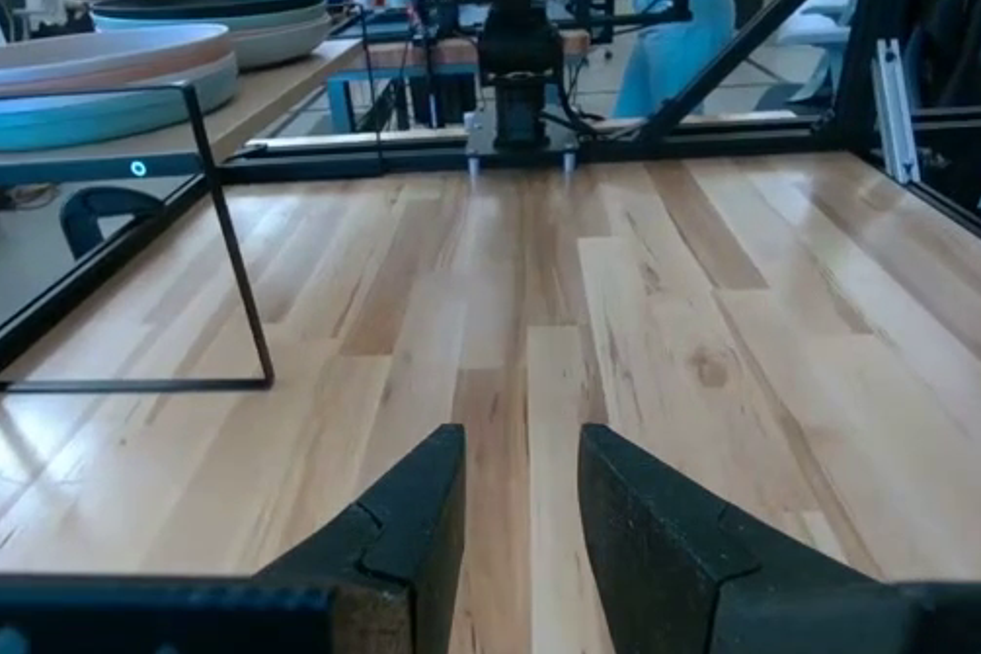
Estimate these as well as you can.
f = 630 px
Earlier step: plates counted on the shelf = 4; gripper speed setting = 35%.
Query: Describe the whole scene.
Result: A dark two-fingered gripper is held open over a bare wooden tabletop with a black frame around it. Stacks of round, shallow dishes in several colors sit on a shelf at the upper left, next to a thin black wire frame. Black equipment is mounted at the far edge of the table, and part of a room can be seen behind it.
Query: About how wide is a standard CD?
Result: A standard CD is about 12 centimeters across.
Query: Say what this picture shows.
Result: An open dark gripper faces an empty wooden table, with stacked round dishes on a shelf to the left and black equipment at the far end.
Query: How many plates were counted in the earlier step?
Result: 4 plates
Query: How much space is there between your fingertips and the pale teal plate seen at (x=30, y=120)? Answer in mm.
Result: 347
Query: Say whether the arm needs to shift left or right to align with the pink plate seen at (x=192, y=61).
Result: left
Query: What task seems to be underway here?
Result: None clear; the gripper is empty
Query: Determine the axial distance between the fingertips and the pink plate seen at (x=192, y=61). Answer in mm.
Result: 308
